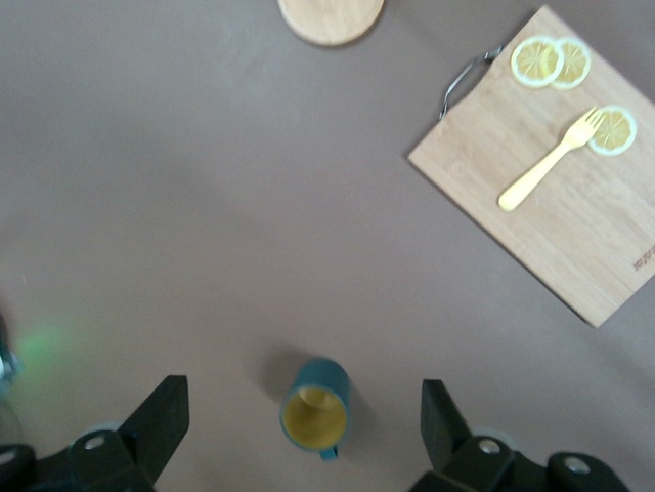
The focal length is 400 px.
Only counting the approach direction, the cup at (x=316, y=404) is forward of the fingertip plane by 375 mm.
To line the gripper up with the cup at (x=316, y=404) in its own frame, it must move 187 mm down.
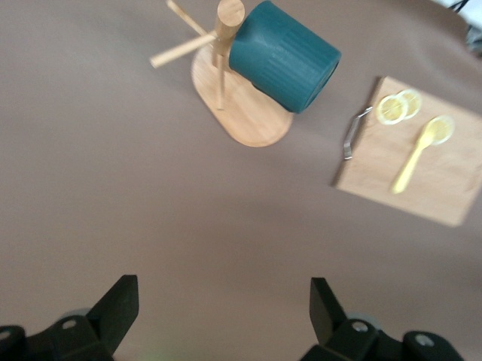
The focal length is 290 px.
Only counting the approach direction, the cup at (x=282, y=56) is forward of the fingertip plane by 141 mm.
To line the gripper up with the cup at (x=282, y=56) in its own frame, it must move 177 mm up.
